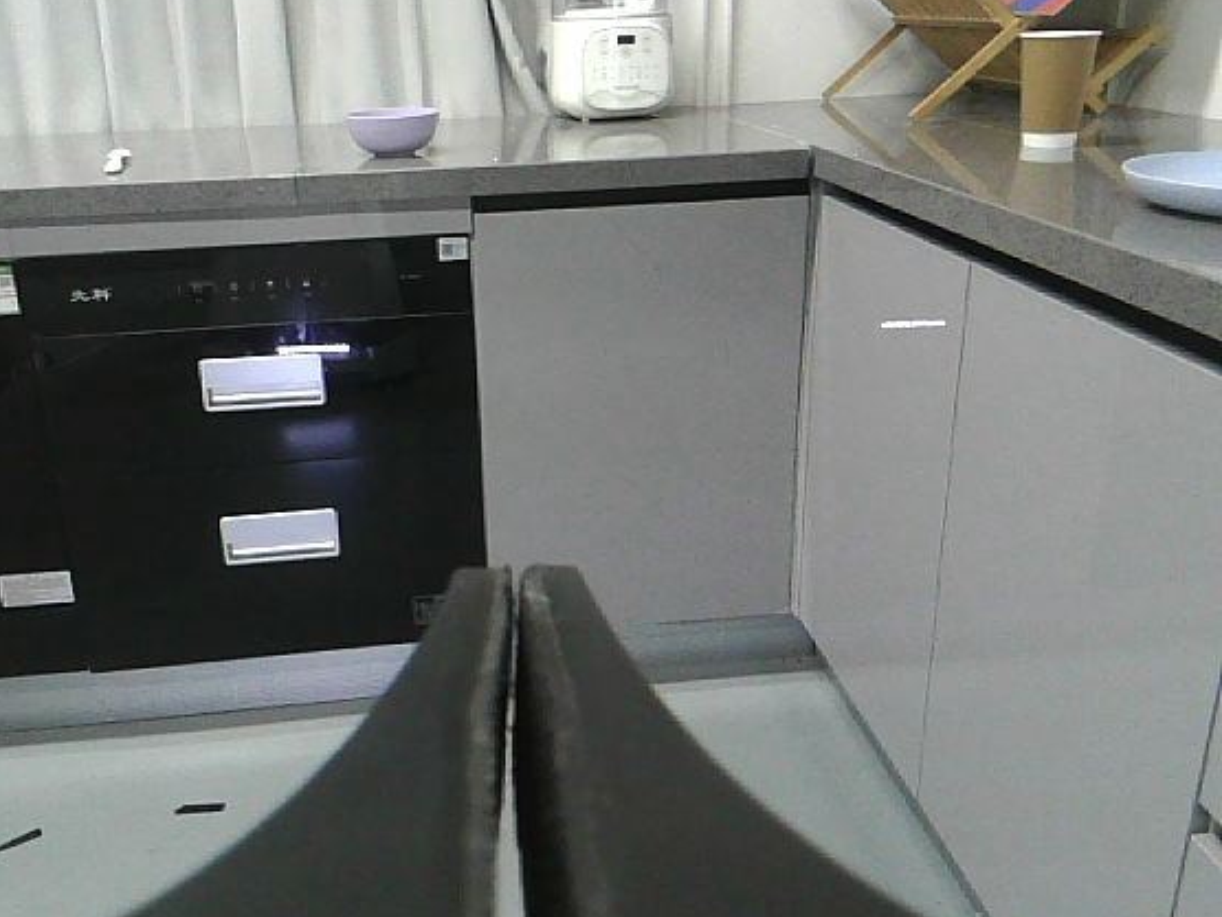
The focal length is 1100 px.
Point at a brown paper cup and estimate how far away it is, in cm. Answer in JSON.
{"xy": [1058, 89], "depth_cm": 127.7}
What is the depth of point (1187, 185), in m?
0.91
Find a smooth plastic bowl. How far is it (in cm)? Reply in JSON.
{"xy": [394, 128], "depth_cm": 148.5}
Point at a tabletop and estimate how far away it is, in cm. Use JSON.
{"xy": [651, 146], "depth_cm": 153.9}
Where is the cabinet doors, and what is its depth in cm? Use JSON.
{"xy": [642, 410], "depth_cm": 156.5}
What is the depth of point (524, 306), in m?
1.50
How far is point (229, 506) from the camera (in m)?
1.56
